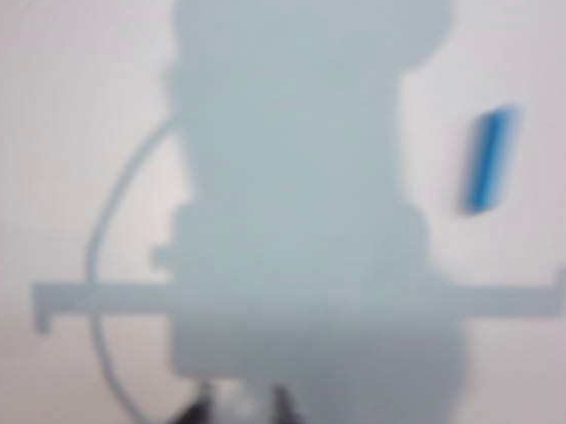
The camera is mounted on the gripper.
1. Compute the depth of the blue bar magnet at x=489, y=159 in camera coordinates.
The depth is 0.150 metres.
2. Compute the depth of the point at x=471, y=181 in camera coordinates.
The depth is 0.154 metres.
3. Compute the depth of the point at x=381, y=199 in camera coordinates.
The depth is 0.156 metres.
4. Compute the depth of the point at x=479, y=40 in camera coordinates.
The depth is 0.145 metres.
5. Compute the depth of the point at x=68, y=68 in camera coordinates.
The depth is 0.148 metres.
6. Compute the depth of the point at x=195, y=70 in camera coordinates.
The depth is 0.148 metres.
